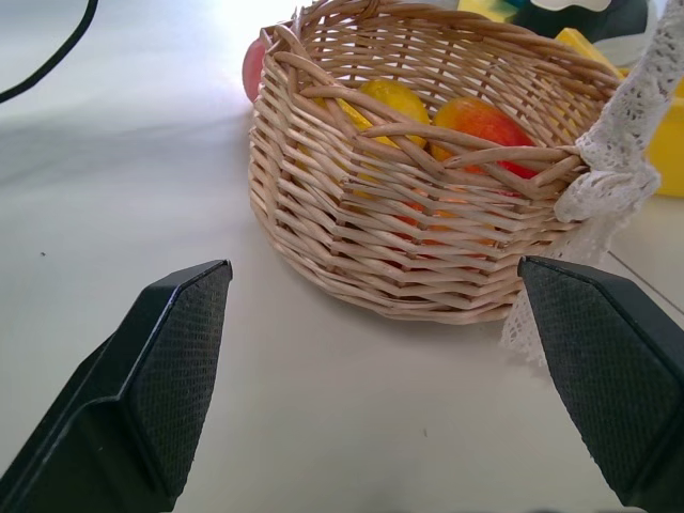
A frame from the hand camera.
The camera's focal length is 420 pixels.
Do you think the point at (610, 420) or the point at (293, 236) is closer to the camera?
the point at (610, 420)

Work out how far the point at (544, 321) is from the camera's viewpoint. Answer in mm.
93 millimeters

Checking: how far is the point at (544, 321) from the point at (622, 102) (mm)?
97 millimeters

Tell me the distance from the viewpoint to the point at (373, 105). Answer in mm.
147 millimeters

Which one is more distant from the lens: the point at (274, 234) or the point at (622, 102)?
the point at (274, 234)

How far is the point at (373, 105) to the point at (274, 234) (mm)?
97 millimeters

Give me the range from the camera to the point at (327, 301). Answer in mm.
223 millimeters

